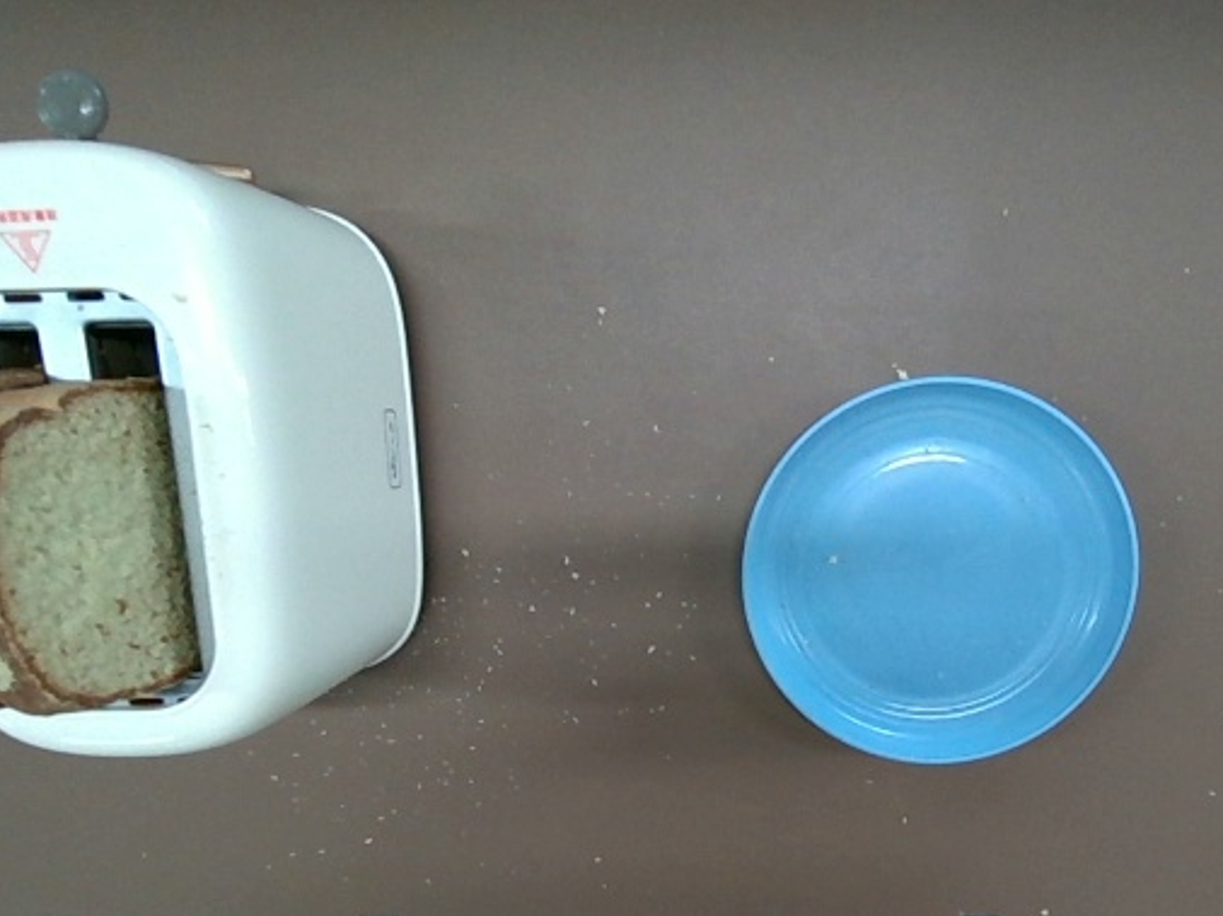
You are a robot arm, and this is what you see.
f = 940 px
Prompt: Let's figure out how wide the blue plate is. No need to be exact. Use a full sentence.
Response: The real-world width of the blue plate is close to 199 mm.

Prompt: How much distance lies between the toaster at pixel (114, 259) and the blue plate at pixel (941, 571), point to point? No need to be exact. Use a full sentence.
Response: The actual distance between the toaster at pixel (114, 259) and the blue plate at pixel (941, 571) is close to 377 mm.

